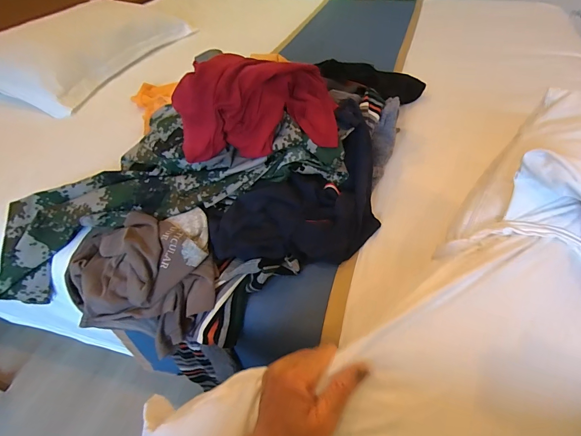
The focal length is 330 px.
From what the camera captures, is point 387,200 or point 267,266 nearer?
point 267,266

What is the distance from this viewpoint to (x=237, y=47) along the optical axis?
196.1 cm

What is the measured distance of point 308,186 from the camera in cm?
59.9

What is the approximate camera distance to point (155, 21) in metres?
1.287

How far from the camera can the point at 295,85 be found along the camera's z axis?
0.591 m

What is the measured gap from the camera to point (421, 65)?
3.410ft

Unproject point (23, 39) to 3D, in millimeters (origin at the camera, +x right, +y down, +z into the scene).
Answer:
(-707, -480, 958)

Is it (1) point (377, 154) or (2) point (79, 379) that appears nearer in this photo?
(1) point (377, 154)

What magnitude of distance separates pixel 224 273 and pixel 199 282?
1.61 inches

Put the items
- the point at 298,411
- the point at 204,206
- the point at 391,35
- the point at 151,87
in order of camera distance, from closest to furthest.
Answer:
the point at 298,411 < the point at 204,206 < the point at 151,87 < the point at 391,35

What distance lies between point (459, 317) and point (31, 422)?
125.1 cm

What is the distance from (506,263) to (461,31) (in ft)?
4.119

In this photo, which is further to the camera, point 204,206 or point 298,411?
point 204,206

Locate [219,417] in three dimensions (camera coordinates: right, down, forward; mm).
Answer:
(-73, 210, 359)

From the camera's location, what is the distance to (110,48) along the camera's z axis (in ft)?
3.800

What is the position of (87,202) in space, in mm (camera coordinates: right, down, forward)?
(-367, -28, 645)

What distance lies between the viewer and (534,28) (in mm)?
1157

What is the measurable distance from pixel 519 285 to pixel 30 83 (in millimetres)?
1360

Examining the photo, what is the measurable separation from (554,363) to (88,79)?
1352 mm

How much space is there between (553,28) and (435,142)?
3.048 ft

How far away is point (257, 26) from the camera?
1.939 metres

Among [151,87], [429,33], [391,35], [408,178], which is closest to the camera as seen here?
[408,178]

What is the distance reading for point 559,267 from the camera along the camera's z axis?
29.7 cm
